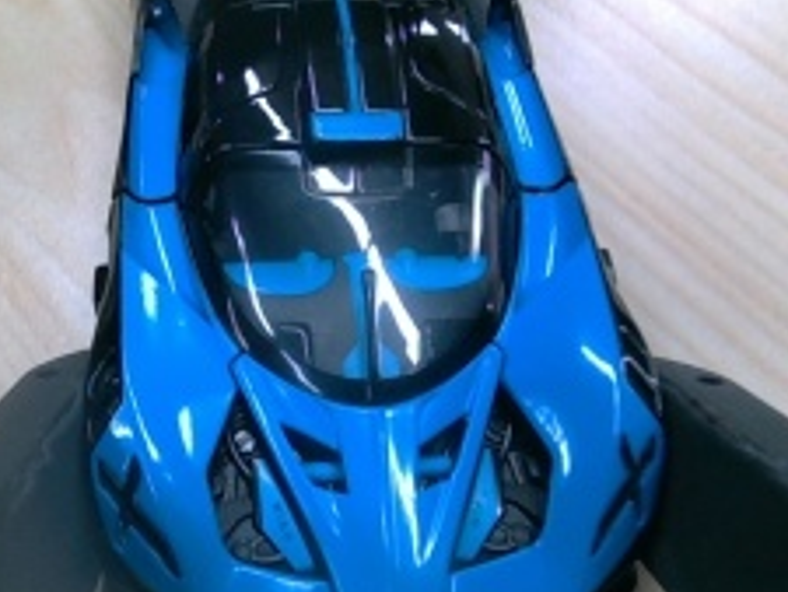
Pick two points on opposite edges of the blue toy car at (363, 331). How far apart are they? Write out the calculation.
Real size: about 5.7 cm
Edge pixels: (99, 331), (635, 331)
Apparent size = 635 - 99 = 536 px
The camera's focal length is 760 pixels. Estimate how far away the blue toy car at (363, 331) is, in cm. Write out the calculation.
Depth = focal length * real size / apparent size = 760 * 5.7 / 536 = 8.1 cm
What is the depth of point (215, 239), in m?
0.082
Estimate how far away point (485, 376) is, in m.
0.076
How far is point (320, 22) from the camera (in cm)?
8.8
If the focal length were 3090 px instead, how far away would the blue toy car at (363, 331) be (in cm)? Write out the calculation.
Depth = focal length * real size / apparent size = 3090 * 5.7 / 536 = 32.9 cm
